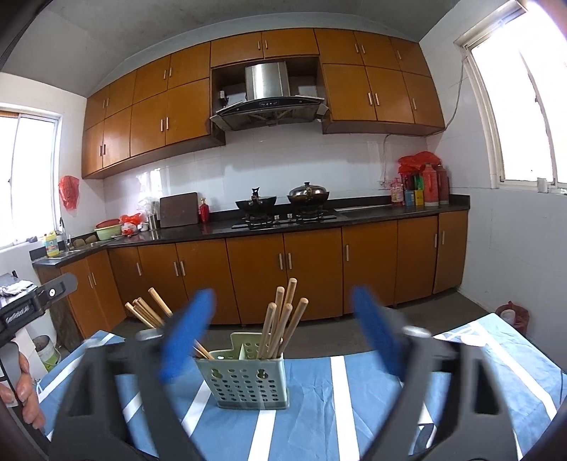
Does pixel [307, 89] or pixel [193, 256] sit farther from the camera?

Pixel [307, 89]

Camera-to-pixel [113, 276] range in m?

Roughly 1.44 m

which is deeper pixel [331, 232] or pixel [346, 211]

Pixel [346, 211]

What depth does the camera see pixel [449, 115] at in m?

Roughly 1.26 m

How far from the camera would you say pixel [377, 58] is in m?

Roughly 1.28 m

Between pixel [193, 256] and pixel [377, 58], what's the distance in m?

Roughly 2.13 m

